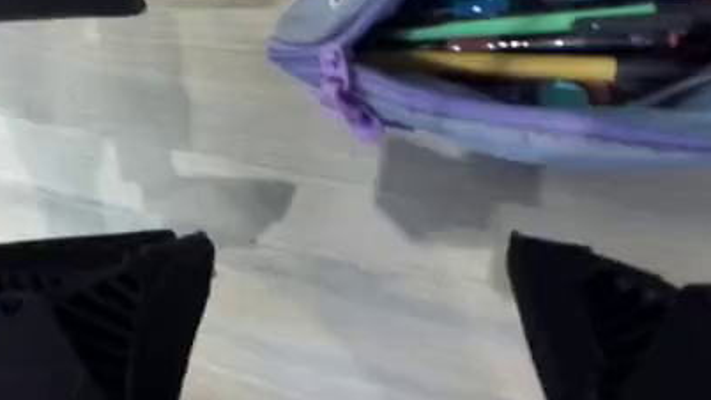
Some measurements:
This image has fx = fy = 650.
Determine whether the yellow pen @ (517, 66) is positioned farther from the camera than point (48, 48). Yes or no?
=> no
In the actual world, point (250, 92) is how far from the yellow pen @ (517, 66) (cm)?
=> approx. 15.8 centimetres
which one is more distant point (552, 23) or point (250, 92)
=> point (250, 92)
